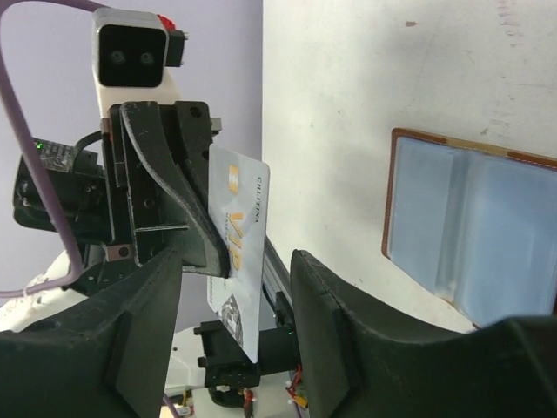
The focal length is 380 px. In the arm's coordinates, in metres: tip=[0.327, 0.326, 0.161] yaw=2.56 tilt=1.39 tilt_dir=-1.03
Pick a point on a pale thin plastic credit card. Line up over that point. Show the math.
Pale thin plastic credit card: at (238, 235)
Spot straight below the gripper: (525, 222)
Offset right in the picture ≈ -0.014 m
Offset up in the picture ≈ 0.001 m
Picture right, in the arm's axes = (cos(yaw), sin(yaw)) = (cos(2.56), sin(2.56)) = (-0.836, 0.549)
Picture up, in the arm's axes = (-sin(yaw), cos(yaw)) = (-0.549, -0.836)
Move = offset right × picture right + offset up × picture up = -0.014 × (-0.836, 0.549) + 0.001 × (-0.549, -0.836) = (0.011, -0.009) m
Target = tip + move = (0.327, 0.326) + (0.011, -0.009) = (0.338, 0.317) m
Length of the move = √(0.011² + (-0.009)²) = 0.014 m
Lined up to begin with (within 0.02 m)? 0.014 < 0.02, so yes
